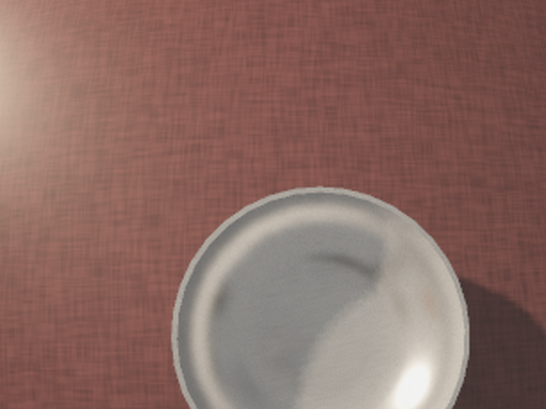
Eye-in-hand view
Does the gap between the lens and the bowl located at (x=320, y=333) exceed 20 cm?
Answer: Yes
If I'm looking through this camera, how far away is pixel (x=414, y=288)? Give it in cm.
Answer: 29.2 cm, roughly.
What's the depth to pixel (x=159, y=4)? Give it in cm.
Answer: 36.6 cm from the camera.
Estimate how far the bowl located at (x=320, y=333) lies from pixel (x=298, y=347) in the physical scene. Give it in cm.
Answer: Looks like 1.5 cm.
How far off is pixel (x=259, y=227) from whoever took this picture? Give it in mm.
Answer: That's 295 mm.
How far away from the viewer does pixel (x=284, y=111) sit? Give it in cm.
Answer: The depth is 34.1 cm.
